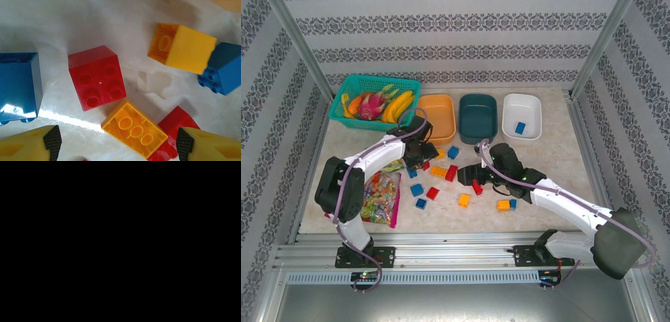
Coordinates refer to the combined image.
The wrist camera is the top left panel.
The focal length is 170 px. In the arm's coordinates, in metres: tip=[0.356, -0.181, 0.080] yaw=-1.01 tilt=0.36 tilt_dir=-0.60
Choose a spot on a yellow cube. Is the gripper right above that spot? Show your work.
Yellow cube: at (188, 48)
Going straight down, the gripper lands at: (95, 90)
Error right in the image ≈ 0.067 m
Error up in the image ≈ 0.041 m
Image right, in the arm's axes = (cos(yaw), sin(yaw)) = (cos(-1.01), sin(-1.01)) = (0.532, -0.847)
Image up, in the arm's axes = (-sin(yaw), cos(yaw)) = (0.847, 0.532)
Move = error right × image right + error up × image up = 0.067 × (0.532, -0.847) + 0.041 × (0.847, 0.532) = (0.070, -0.035) m
Target = tip + move = (0.356, -0.181) + (0.070, -0.035) = (0.426, -0.216) m
Distance to move = √(0.070² + (-0.035)²) = 0.078 m
Lined up (within 0.02 m)? 0.078 ≥ 0.02, so no
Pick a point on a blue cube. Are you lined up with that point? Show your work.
Blue cube: at (229, 67)
Going straight down, the gripper lands at: (95, 90)
Error right in the image ≈ 0.113 m
Error up in the image ≈ 0.021 m
Image right, in the arm's axes = (cos(yaw), sin(yaw)) = (cos(-1.01), sin(-1.01)) = (0.532, -0.847)
Image up, in the arm's axes = (-sin(yaw), cos(yaw)) = (0.847, 0.532)
Move = error right × image right + error up × image up = 0.113 × (0.532, -0.847) + 0.021 × (0.847, 0.532) = (0.078, -0.085) m
Target = tip + move = (0.356, -0.181) + (0.078, -0.085) = (0.434, -0.266) m
Distance to move = √(0.078² + (-0.085)²) = 0.115 m
Lined up (within 0.02 m)? 0.115 ≥ 0.02, so no
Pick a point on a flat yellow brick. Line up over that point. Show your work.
Flat yellow brick: at (133, 129)
Going straight down, the gripper lands at: (95, 90)
Error right in the image ≈ 0.030 m
Error up in the image ≈ -0.035 m
Image right, in the arm's axes = (cos(yaw), sin(yaw)) = (cos(-1.01), sin(-1.01)) = (0.532, -0.847)
Image up, in the arm's axes = (-sin(yaw), cos(yaw)) = (0.847, 0.532)
Move = error right × image right + error up × image up = 0.030 × (0.532, -0.847) + (-0.035) × (0.847, 0.532) = (-0.014, -0.044) m
Target = tip + move = (0.356, -0.181) + (-0.014, -0.044) = (0.342, -0.225) m
Distance to move = √((-0.014)² + (-0.044)²) = 0.046 m
Lined up before the move (within 0.02 m)? 0.046 ≥ 0.02, so no
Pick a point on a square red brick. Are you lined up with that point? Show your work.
Square red brick: at (95, 77)
Going straight down, the gripper lands at: (95, 90)
Error right in the image ≈ -0.007 m
Error up in the image ≈ 0.026 m
Image right, in the arm's axes = (cos(yaw), sin(yaw)) = (cos(-1.01), sin(-1.01)) = (0.532, -0.847)
Image up, in the arm's axes = (-sin(yaw), cos(yaw)) = (0.847, 0.532)
Move = error right × image right + error up × image up = -0.007 × (0.532, -0.847) + 0.026 × (0.847, 0.532) = (0.018, 0.020) m
Target = tip + move = (0.356, -0.181) + (0.018, 0.020) = (0.374, -0.161) m
Distance to move = √(0.018² + 0.020²) = 0.027 m
Lined up (within 0.02 m)? 0.027 ≥ 0.02, so no
